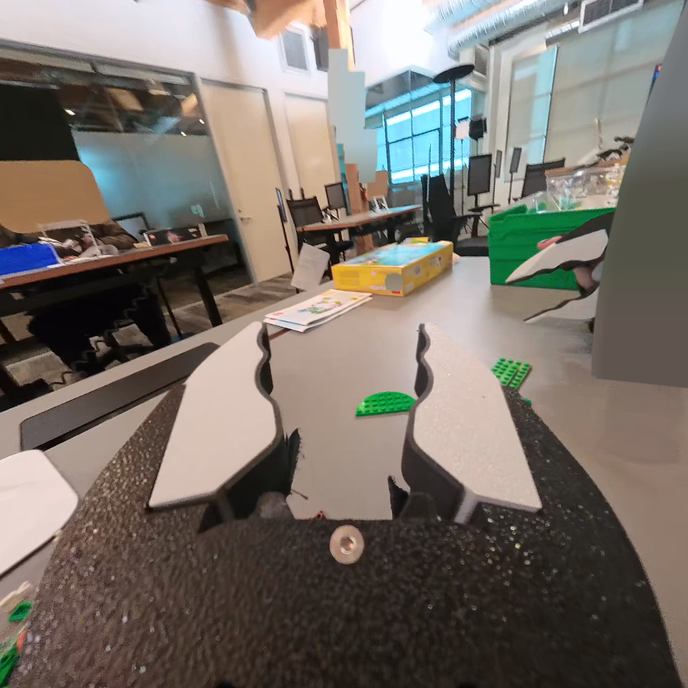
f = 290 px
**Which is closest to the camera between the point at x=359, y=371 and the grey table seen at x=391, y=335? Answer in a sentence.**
When the point at x=359, y=371 and the grey table seen at x=391, y=335 are compared by distance to the camera, the closer is the point at x=359, y=371.

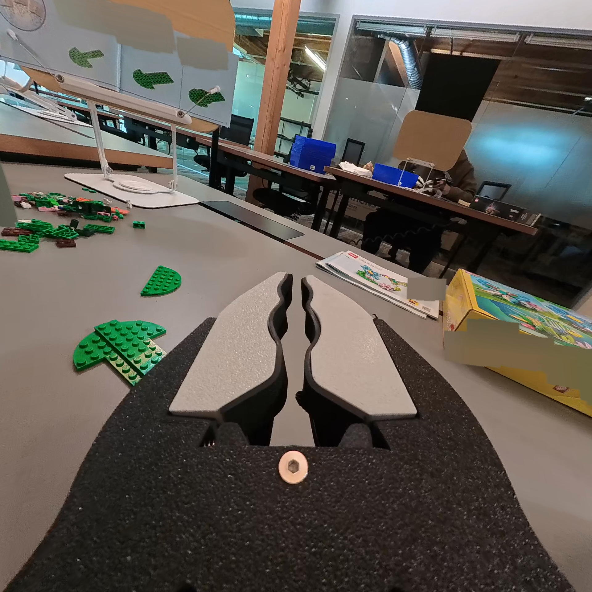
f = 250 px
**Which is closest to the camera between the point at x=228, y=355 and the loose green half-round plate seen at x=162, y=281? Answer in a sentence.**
When the point at x=228, y=355 and the loose green half-round plate seen at x=162, y=281 are compared by distance to the camera, the closer is the point at x=228, y=355.

